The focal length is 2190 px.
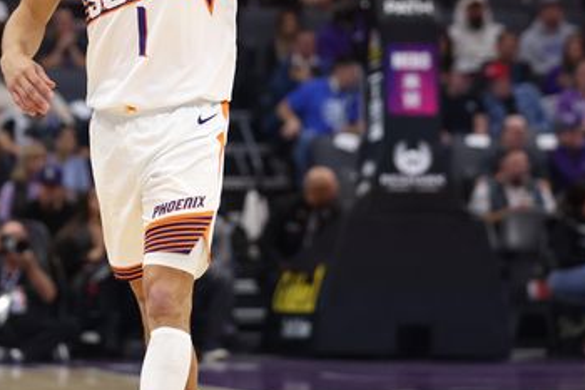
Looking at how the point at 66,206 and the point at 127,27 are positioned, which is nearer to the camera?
the point at 127,27

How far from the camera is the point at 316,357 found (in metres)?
16.6

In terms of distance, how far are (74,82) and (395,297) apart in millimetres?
3978

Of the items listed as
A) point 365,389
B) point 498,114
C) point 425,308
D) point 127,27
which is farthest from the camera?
point 498,114

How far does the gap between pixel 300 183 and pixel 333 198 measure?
50.7 inches

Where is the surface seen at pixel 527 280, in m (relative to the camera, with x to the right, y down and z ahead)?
(1.93, 0.70, 18.05)

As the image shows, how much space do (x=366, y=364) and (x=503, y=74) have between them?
14.6ft

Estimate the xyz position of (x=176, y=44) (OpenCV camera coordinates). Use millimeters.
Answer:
(-364, -471, 6834)

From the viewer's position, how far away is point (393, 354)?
16.5 meters

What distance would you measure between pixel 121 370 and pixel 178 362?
8935mm

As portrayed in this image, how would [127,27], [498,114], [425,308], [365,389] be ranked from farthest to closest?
1. [498,114]
2. [425,308]
3. [365,389]
4. [127,27]

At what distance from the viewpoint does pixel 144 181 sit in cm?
681

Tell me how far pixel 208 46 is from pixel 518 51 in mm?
14032

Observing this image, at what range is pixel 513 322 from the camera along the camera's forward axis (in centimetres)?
1800

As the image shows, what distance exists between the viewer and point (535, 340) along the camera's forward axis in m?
18.2

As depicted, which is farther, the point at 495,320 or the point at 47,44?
the point at 47,44

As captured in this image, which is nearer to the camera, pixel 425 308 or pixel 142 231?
pixel 142 231

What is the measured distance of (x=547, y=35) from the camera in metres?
20.7

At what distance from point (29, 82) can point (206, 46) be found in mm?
570

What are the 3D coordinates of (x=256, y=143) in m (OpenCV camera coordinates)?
(-0.33, -0.47, 19.77)

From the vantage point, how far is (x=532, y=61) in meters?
20.6

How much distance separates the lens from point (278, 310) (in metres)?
17.1

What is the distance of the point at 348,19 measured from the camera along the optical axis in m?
20.0
